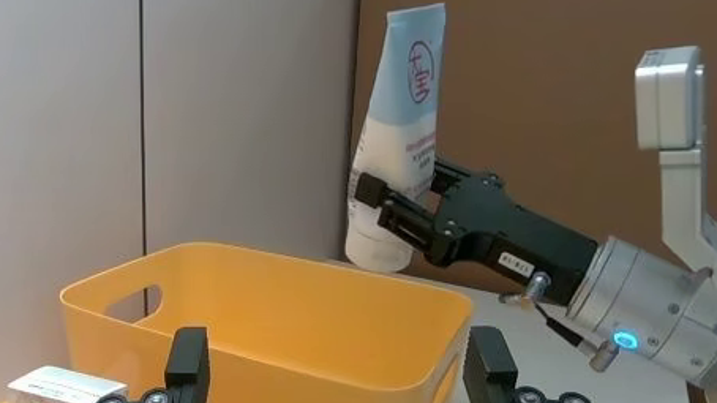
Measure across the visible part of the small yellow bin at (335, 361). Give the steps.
True size ≈ 29.7 cm
Edge pixels: (65, 319), (450, 396)
Apparent size = √((450 - 65)² + (396 - 319)²) = 393 px
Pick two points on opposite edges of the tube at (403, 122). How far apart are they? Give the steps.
True size ≈ 18.0 cm
Edge pixels: (369, 269), (431, 5)
Apparent size = √((431 - 369)² + (269 - 5)²) = 271 px
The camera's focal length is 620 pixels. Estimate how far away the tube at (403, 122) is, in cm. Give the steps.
Distance = focal length · true size / apparent size = 620 · 18.0 / 271 = 41.2 cm
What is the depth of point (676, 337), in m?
0.34
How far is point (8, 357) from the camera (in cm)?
48.6
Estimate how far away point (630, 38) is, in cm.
73.2
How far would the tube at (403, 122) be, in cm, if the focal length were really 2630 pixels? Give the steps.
Distance = focal length · true size / apparent size = 2630 · 18.0 / 271 = 174.7 cm
